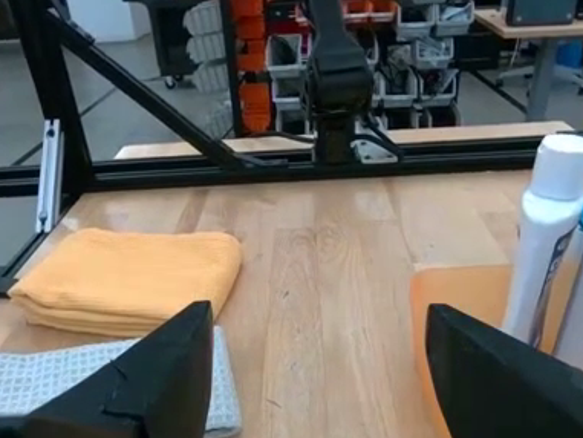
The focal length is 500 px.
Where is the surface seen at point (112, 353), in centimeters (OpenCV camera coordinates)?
(-13.8, 10.3, 37.2)

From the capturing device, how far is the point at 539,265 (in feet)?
0.909

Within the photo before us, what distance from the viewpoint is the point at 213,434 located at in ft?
1.040

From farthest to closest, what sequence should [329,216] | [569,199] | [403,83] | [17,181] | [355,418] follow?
[403,83] → [17,181] → [329,216] → [355,418] → [569,199]

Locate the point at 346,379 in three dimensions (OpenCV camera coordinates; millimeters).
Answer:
(41, 120, 367)

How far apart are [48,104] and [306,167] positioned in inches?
13.50

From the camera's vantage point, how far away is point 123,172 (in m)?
0.716

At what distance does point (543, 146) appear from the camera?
0.889 feet

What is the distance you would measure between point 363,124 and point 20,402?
1.832 ft

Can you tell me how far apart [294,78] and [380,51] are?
39.5cm

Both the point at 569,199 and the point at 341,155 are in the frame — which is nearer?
the point at 569,199

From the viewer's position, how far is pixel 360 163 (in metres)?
0.674

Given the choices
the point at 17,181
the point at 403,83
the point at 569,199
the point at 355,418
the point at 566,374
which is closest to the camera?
the point at 566,374

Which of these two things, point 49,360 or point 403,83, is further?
point 403,83

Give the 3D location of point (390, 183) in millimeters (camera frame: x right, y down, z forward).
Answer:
(130, -47, 658)

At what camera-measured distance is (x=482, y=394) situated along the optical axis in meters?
0.082

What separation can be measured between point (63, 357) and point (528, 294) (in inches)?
12.87

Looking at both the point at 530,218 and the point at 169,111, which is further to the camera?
the point at 169,111

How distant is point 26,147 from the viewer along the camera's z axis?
299.5 centimetres

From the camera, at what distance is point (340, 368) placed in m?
0.377

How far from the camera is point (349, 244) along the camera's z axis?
532 millimetres

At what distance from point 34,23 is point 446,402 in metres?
0.643

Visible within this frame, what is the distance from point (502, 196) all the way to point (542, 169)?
1.152ft
